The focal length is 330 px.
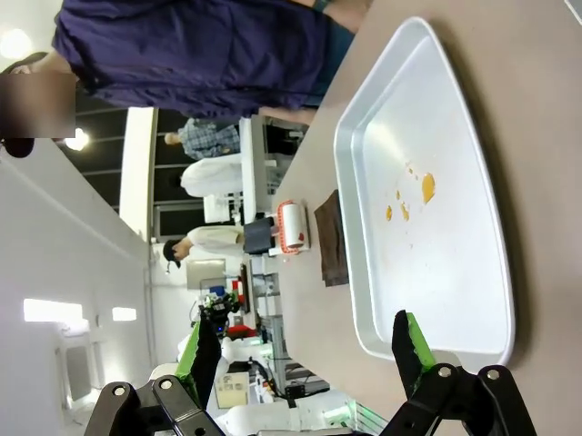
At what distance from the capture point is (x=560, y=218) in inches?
6.95

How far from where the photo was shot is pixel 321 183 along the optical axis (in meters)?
0.71

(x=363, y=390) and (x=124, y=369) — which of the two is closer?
(x=363, y=390)

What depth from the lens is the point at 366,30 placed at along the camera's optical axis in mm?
436

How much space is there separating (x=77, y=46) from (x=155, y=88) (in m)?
0.22

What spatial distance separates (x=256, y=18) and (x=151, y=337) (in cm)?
558.3

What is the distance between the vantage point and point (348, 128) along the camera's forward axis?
0.51 meters

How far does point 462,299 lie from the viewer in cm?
28.8

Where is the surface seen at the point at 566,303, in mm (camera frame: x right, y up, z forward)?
(192, -56, 170)

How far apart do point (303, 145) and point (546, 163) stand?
0.68 m

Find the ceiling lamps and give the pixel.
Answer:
(14, 43)

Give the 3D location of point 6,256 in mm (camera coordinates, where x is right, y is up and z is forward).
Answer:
(-2007, -233, 1729)

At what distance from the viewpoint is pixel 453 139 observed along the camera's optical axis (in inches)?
11.42

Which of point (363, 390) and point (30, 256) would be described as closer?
point (363, 390)

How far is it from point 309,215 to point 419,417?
0.74 meters

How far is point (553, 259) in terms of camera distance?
7.22 inches

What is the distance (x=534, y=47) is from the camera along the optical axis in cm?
17.3
